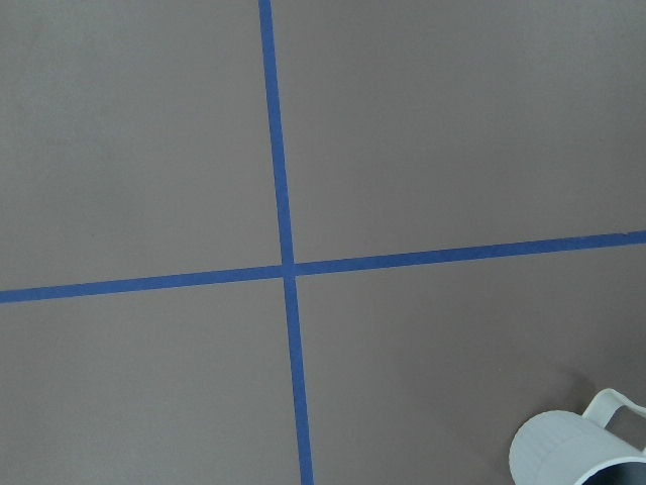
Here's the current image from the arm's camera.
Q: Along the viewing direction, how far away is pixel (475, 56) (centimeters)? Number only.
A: 37.6
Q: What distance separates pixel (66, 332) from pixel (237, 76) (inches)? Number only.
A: 10.0
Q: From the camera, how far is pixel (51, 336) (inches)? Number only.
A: 15.2
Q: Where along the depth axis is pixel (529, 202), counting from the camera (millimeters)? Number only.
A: 371
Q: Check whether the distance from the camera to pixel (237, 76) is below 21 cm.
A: no
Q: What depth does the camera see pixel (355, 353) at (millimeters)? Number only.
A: 374
